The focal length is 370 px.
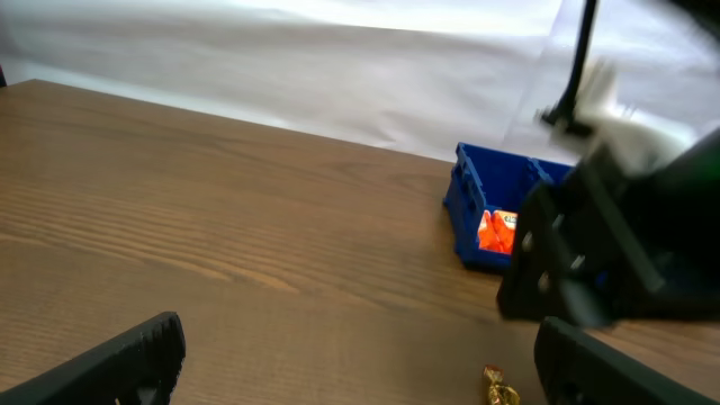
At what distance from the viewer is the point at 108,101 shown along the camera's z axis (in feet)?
1.924

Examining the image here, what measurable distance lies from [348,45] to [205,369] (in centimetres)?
46.2

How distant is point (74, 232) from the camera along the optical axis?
1.101 feet

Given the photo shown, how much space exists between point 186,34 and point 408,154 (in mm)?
399

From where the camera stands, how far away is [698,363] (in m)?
0.335

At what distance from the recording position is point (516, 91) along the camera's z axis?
54.1cm

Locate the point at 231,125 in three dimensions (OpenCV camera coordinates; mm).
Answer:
(-198, -128, 597)

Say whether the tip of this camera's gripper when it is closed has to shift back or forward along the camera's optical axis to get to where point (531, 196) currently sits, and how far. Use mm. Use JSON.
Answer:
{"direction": "forward", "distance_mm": 85}

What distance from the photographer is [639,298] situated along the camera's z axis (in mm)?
128

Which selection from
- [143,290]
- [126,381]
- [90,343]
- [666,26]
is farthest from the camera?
[666,26]

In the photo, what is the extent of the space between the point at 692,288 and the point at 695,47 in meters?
0.558

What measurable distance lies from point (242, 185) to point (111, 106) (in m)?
0.306

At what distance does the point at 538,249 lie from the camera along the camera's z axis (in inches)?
6.75

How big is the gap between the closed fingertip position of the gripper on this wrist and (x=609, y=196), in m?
0.128

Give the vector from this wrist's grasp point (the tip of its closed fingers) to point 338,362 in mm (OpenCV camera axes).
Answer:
(-11, 83, 175)

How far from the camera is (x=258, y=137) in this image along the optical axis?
0.574 meters

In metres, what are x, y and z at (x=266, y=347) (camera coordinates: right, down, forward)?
(-0.064, 0.108, 0.272)

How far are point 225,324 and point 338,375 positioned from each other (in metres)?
0.095

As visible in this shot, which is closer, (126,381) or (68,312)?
(126,381)

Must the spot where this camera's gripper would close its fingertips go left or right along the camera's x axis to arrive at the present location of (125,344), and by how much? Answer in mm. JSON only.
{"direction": "left", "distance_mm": 49}

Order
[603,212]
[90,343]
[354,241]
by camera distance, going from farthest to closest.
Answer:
[354,241]
[90,343]
[603,212]

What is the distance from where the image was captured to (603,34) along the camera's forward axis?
494mm

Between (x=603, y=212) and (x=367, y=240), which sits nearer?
(x=603, y=212)

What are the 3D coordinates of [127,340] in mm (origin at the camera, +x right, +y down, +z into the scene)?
(-49, 30, 79)

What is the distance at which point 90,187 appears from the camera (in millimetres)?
395

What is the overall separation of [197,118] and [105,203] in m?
0.257
